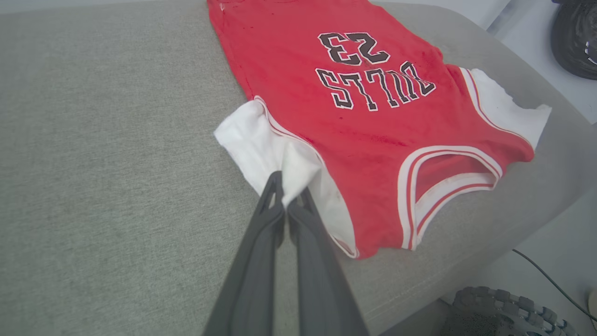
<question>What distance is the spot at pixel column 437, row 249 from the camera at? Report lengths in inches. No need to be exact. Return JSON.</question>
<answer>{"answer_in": 8}</answer>
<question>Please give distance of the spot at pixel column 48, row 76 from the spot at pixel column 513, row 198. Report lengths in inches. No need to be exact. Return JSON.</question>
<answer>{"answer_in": 21}</answer>
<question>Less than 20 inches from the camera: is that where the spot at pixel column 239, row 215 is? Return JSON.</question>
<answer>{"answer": true}</answer>
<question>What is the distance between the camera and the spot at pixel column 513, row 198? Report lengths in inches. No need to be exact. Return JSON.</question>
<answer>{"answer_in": 10}</answer>
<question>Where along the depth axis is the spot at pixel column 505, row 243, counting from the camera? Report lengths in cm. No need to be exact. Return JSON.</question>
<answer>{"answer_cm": 24}</answer>
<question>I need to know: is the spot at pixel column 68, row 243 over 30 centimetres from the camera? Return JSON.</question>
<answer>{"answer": false}</answer>
